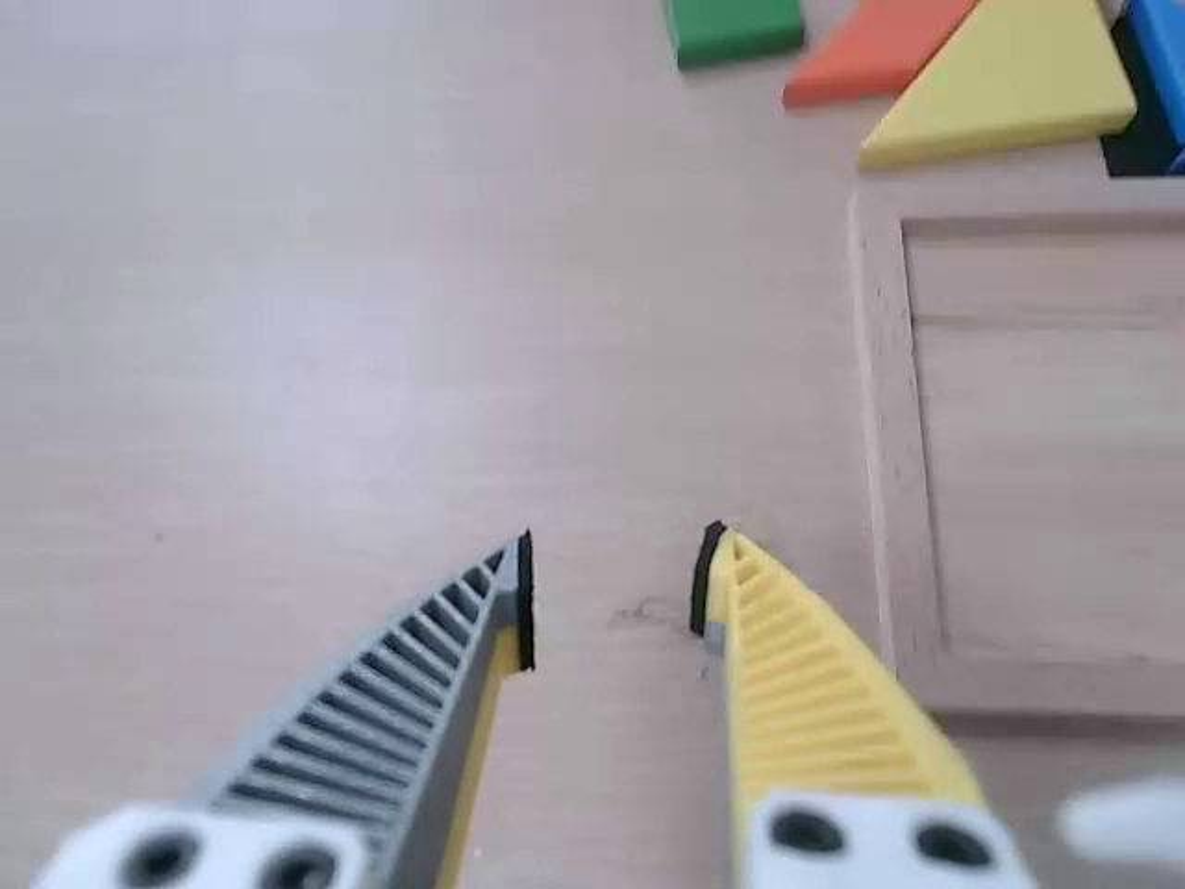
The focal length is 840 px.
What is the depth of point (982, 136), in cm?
20.7
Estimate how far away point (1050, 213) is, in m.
0.199
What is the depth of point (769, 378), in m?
0.195
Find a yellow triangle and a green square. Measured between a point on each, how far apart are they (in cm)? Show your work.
Yellow triangle: pixel (1030, 73), depth ≈ 20.8 cm
Green square: pixel (713, 32), depth ≈ 22.6 cm
Gap across the image ≈ 7.7 cm
Depth gap = 22.6 − 20.8 = 1.8 cm
Straight-line distance = √(gap across the image² + depth gap²) = √(7.7² + 1.8²) = 7.9 cm
